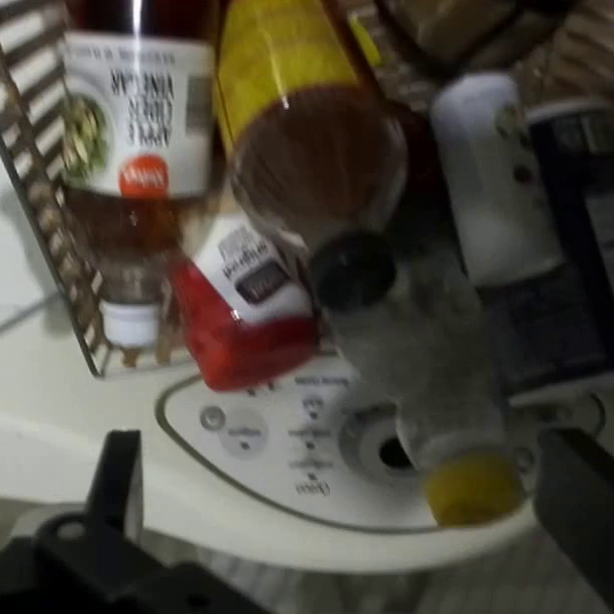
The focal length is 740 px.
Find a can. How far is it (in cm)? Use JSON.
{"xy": [585, 324], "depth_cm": 33.9}
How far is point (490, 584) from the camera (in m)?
0.82
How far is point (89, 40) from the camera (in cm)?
31.3
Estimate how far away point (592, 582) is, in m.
0.14
